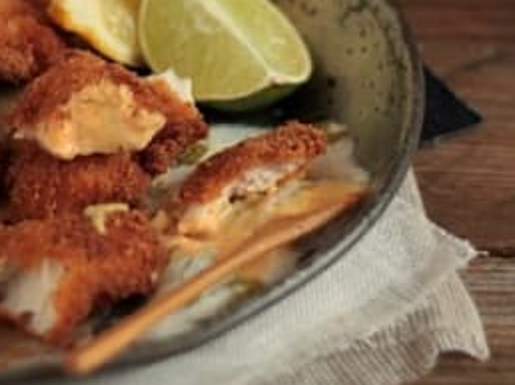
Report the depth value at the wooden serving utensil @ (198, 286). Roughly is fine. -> 0.75 m
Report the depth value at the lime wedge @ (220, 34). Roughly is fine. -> 0.84 m
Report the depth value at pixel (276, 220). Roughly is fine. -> 0.78 m
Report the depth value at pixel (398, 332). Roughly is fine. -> 0.79 m
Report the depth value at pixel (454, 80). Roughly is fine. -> 0.89 m
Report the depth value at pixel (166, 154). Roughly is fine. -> 0.80 m
